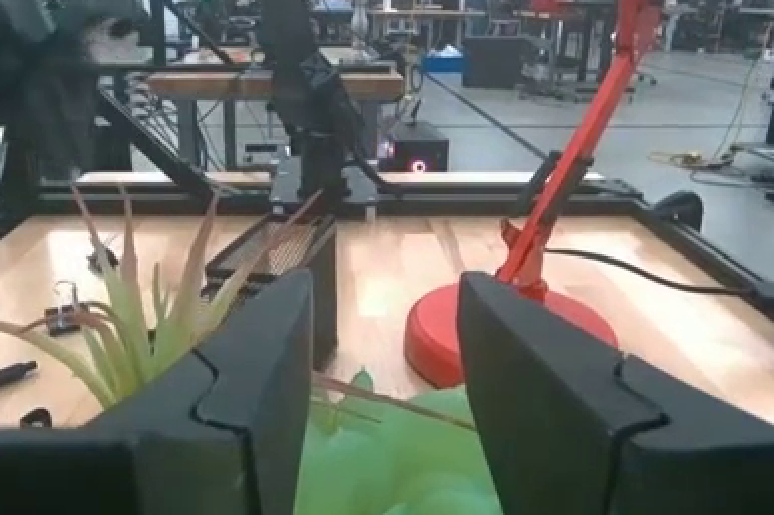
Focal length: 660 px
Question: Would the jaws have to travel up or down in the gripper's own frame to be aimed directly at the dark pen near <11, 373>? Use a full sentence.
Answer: For pointing at the dark pen near <11, 373>, the required vertical shift in the gripper frame is down.

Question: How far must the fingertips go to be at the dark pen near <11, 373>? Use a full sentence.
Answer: The dark pen near <11, 373> sits 0.409 meters from the gripper's fingertips.

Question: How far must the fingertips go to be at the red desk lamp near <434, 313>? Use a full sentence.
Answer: The red desk lamp near <434, 313> sits 0.382 meters from the gripper's fingertips.

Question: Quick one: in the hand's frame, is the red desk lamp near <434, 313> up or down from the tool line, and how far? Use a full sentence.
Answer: The up/down move of the end effector in its own frame that lines it up with the red desk lamp near <434, 313> is 0.185 meters down.

